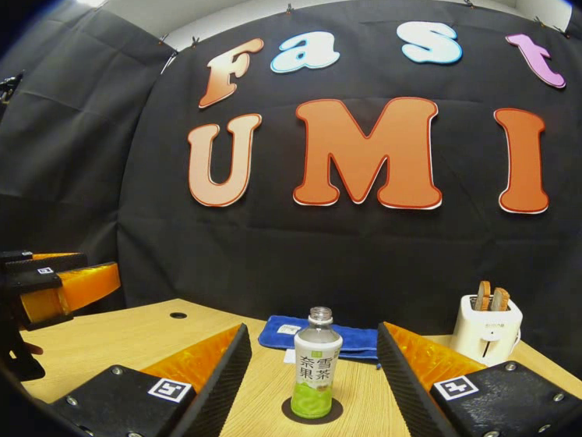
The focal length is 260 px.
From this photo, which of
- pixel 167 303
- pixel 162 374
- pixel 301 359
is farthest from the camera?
pixel 167 303

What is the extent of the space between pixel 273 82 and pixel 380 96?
13.45 inches

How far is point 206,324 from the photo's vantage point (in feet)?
1.933

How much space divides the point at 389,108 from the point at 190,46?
1220 mm

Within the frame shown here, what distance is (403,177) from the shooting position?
0.485 m

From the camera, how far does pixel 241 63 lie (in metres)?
0.752

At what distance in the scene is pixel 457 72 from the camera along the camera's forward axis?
17.06 inches

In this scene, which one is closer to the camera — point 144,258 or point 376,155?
point 376,155

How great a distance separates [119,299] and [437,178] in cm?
114.5

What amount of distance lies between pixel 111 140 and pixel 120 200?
0.309 meters

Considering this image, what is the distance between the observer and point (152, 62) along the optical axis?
99.3 centimetres

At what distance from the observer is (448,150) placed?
0.446 meters

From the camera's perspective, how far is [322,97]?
589mm

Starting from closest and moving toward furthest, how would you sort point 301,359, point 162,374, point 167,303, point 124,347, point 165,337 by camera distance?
point 162,374 < point 301,359 < point 124,347 < point 165,337 < point 167,303

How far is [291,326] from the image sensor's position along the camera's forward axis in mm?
540

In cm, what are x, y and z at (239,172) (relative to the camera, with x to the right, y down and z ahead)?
(-14.2, -14.1, 66.7)

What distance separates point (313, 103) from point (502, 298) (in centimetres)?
66.1

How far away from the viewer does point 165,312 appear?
2.089 feet

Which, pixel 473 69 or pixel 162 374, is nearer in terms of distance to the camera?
pixel 162 374

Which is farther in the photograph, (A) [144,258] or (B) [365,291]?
(A) [144,258]

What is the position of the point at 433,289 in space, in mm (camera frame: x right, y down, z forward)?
(308, 178, 461)

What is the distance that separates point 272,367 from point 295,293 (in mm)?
240

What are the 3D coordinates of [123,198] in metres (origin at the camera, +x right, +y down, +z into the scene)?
(-0.735, -0.098, 0.911)
